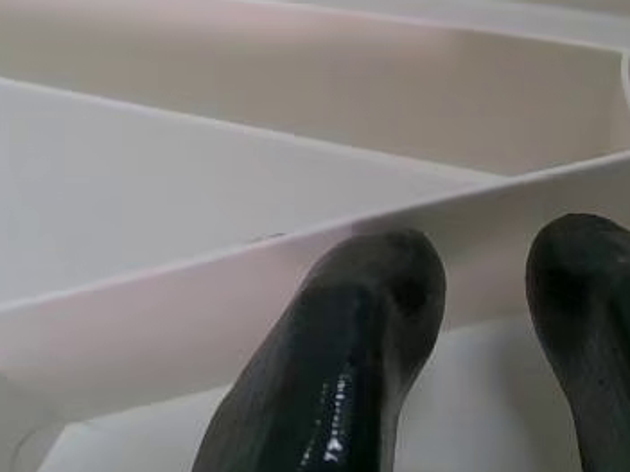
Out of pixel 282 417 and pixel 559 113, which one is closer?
pixel 282 417

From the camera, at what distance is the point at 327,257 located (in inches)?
3.56

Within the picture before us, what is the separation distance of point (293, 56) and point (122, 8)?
4.2 cm

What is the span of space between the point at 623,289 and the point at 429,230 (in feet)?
0.122

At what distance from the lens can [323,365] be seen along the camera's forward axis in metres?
0.066

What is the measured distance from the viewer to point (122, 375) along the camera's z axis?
0.122 m

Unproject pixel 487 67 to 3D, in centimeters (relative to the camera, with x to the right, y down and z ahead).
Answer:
(3.2, -3.1, 13.0)

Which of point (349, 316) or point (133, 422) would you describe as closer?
point (349, 316)

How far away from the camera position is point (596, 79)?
120mm

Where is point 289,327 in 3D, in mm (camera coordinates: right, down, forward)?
(-2, 9, 73)

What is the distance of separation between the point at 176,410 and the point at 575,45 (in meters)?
0.092

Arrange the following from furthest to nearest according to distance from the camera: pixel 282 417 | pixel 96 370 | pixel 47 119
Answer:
pixel 47 119 → pixel 96 370 → pixel 282 417

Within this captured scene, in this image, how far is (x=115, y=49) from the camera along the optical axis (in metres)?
0.169

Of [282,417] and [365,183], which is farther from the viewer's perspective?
[365,183]

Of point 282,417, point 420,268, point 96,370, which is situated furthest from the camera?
point 96,370

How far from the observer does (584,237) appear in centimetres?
8.3

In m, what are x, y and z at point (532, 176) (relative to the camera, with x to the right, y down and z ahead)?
(0.034, -0.009, 0.109)

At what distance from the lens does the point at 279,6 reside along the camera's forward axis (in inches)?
5.58

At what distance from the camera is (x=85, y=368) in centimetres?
12.0

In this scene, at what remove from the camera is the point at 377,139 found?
153 millimetres
